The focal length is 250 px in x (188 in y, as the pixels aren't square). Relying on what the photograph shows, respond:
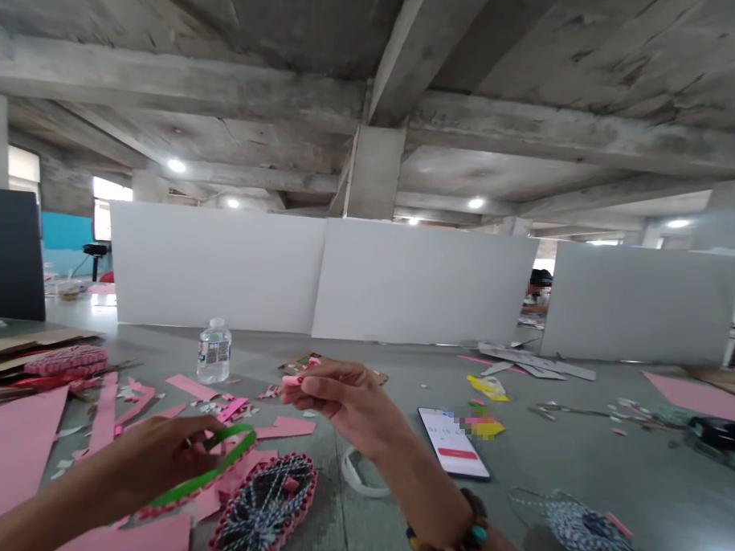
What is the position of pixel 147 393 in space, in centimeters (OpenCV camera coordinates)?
(-49.6, 35.2, 49.9)

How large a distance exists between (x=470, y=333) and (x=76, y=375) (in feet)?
4.287

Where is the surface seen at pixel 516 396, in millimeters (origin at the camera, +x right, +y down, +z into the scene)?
(398, 440, 764)

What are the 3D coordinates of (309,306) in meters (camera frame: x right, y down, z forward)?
(-0.233, 0.162, 0.967)

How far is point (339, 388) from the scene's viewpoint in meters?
0.208

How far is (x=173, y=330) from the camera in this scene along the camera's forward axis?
2.780ft

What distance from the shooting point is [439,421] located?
1.841 feet

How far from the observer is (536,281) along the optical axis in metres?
2.916

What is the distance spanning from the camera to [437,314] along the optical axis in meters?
1.078

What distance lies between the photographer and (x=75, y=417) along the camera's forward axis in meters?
0.397

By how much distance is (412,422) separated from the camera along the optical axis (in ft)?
1.764

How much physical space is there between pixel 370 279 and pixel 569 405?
715mm

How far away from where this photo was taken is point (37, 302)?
86.8 centimetres

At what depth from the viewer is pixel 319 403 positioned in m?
0.247

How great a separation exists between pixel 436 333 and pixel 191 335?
953 millimetres
